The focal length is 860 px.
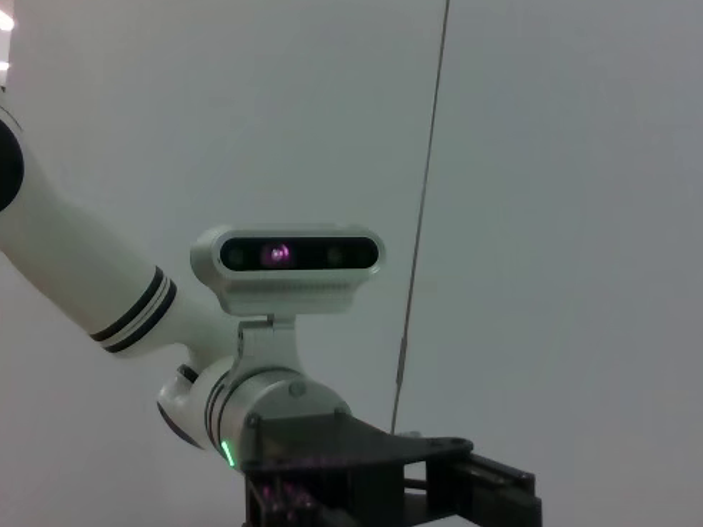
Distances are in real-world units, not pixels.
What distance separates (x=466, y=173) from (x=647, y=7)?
0.210 meters

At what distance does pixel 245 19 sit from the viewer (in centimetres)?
72.8

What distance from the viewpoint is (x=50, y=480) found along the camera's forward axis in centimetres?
73.9

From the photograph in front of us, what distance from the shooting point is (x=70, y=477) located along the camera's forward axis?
29.16 inches

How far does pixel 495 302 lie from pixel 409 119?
0.578 feet

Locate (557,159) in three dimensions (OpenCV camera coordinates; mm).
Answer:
(179, -91, 755)

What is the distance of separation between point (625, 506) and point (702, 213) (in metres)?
0.272

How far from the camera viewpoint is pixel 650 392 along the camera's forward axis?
0.779 metres

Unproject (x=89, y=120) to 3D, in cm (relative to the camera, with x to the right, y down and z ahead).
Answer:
(-21.7, -11.8, 72.5)

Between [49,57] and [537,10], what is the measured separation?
1.345ft

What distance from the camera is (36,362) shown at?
2.406 feet

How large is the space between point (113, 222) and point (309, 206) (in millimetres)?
165

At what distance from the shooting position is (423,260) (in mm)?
751

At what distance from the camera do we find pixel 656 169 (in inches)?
30.03

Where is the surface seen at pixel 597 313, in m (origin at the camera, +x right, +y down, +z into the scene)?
(0.219, 0.044, 0.768)

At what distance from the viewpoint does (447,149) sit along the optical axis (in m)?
0.746

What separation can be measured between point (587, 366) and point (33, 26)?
21.78 inches

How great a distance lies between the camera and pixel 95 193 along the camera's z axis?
729 mm
